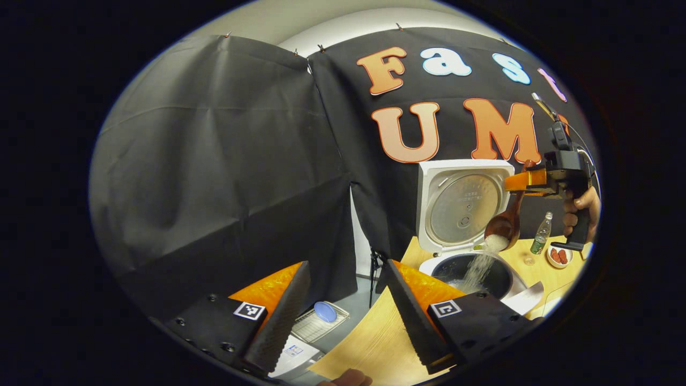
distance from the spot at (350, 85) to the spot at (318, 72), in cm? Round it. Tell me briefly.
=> A string stretched from the spot at (350, 85) to the spot at (318, 72) would measure 29 cm.
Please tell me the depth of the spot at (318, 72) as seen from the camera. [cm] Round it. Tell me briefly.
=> Measured from the camera, the spot at (318, 72) is 85 cm away.
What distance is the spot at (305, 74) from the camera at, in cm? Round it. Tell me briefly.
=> Looking through the camera, the spot at (305, 74) is about 80 cm away.
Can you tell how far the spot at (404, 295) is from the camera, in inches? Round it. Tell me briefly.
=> The camera is separated from the spot at (404, 295) by 3 in.
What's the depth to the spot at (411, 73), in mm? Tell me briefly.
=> The spot at (411, 73) lies at roughly 566 mm from the camera.
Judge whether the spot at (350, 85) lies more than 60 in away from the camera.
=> no
